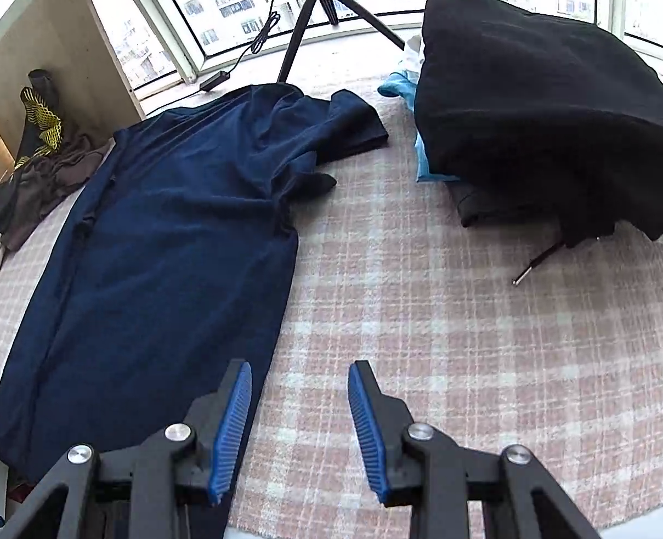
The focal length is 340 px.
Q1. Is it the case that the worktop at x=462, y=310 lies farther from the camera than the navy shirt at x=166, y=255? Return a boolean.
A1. False

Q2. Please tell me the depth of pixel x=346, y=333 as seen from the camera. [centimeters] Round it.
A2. Approx. 23 centimetres

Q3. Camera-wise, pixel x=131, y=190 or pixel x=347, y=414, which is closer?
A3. Pixel x=347, y=414

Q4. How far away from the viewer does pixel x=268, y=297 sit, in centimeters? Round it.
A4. Approx. 25 centimetres

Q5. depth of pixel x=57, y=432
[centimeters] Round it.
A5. Approx. 22 centimetres

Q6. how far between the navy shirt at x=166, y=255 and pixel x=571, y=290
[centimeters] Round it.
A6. Approx. 35 centimetres

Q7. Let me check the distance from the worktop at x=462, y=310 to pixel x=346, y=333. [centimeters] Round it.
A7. Approx. 8 centimetres

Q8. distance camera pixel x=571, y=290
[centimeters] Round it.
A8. Approx. 20 centimetres

